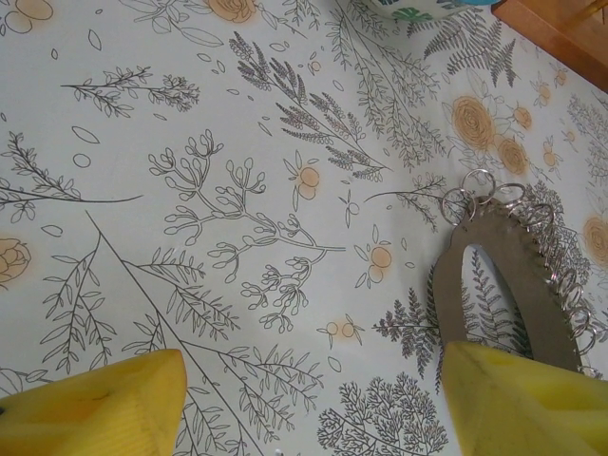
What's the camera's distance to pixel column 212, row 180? I'd say 171 millimetres.
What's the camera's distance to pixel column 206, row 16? I'd say 188 millimetres.
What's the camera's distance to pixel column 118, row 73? I'd say 164 millimetres.
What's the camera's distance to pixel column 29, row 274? I'd say 136 millimetres.
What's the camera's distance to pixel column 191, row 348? I'd say 153 millimetres.
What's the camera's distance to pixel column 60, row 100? I'd say 152 millimetres.
